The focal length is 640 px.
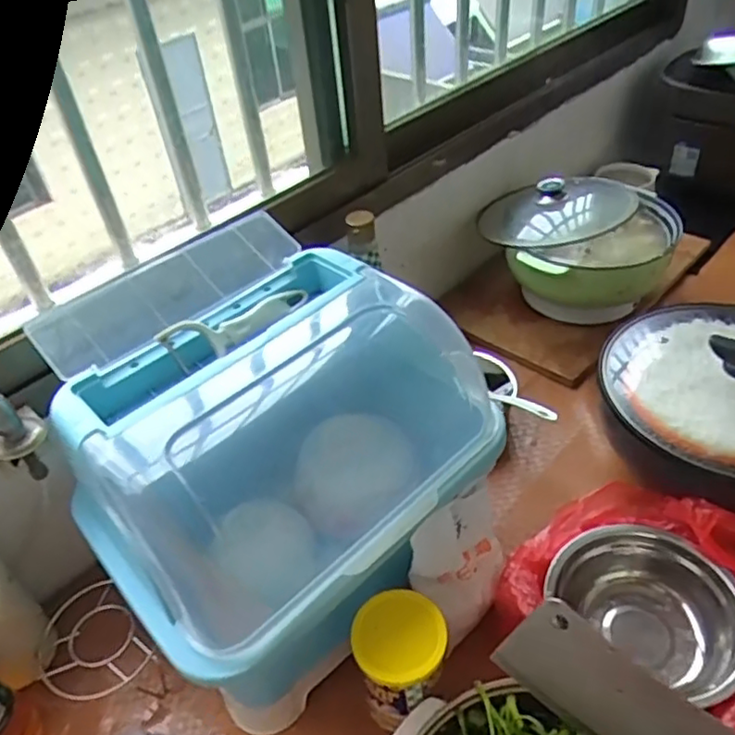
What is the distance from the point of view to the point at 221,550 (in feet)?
1.987

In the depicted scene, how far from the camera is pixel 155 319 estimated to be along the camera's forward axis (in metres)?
0.584

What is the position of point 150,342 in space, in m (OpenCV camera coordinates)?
(-0.193, -0.022, 0.571)

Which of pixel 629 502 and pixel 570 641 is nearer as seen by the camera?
pixel 570 641

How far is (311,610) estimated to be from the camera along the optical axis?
493 mm

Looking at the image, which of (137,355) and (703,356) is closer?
(137,355)

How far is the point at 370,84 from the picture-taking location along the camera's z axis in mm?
726

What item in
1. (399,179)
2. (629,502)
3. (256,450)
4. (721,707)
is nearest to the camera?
(721,707)

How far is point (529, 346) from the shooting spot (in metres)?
0.911

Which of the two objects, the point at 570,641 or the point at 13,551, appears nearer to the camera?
the point at 570,641

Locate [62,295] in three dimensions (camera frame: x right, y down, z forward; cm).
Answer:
(-35.7, -8.4, 75.0)

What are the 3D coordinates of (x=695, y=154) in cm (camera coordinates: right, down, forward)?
(55.7, -36.2, 108.8)

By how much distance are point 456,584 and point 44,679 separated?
15.29 inches

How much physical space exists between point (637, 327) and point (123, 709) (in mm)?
681

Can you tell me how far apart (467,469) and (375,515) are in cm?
15.4

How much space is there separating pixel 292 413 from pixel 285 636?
0.284m

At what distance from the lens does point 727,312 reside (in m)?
0.753

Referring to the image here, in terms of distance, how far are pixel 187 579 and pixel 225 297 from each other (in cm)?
26.3

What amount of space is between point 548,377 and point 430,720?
50.6 centimetres

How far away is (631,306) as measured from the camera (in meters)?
0.931

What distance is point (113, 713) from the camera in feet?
1.993

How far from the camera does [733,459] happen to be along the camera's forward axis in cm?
60.7

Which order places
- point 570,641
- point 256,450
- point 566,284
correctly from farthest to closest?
1. point 566,284
2. point 256,450
3. point 570,641
